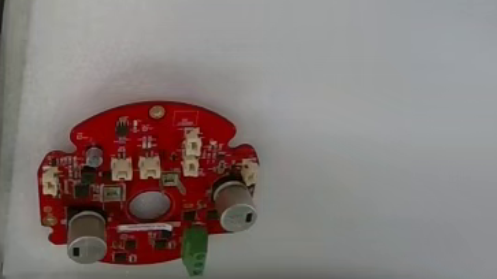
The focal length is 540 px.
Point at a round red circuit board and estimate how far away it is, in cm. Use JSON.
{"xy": [182, 157], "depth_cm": 21.8}
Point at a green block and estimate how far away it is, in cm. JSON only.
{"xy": [193, 242], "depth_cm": 23.8}
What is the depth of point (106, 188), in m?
0.222
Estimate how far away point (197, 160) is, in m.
0.220
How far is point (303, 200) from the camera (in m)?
0.258
